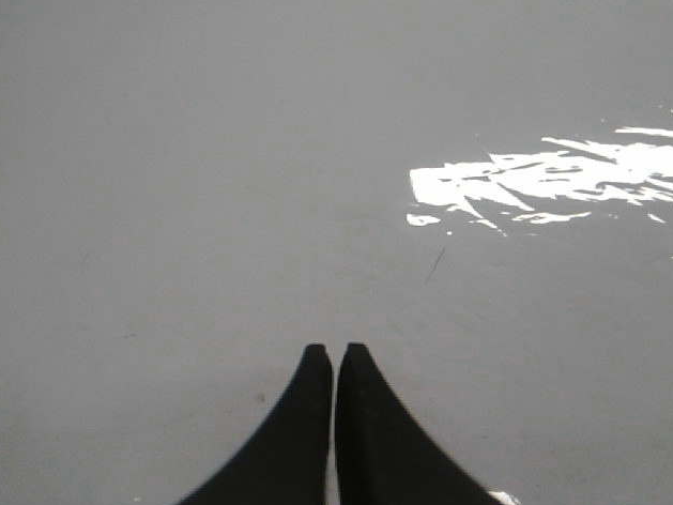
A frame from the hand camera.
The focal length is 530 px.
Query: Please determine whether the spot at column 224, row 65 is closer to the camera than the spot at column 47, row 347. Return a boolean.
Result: false
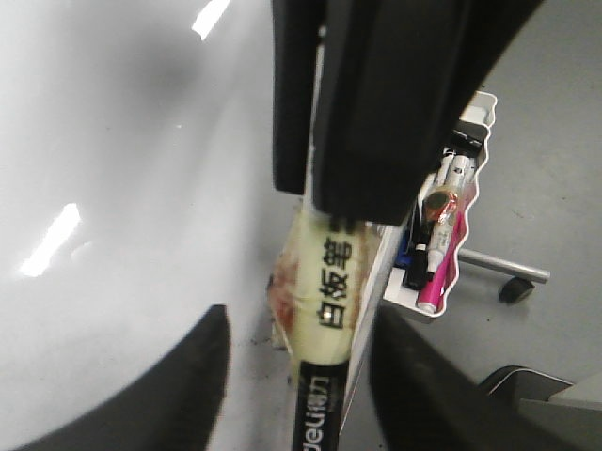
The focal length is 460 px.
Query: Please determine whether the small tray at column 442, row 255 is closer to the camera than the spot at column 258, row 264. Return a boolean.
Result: false
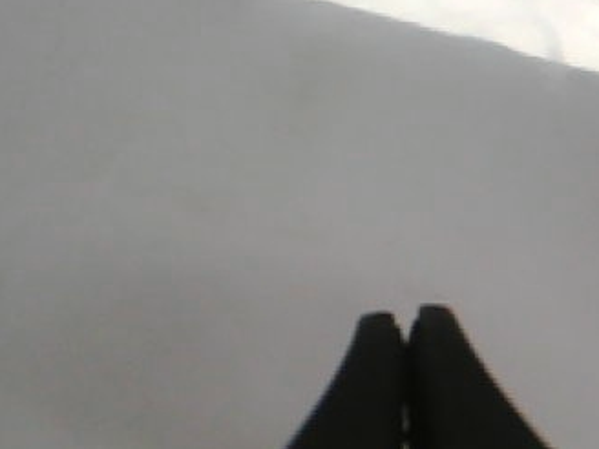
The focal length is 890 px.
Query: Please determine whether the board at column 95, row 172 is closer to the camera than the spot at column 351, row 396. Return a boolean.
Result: false
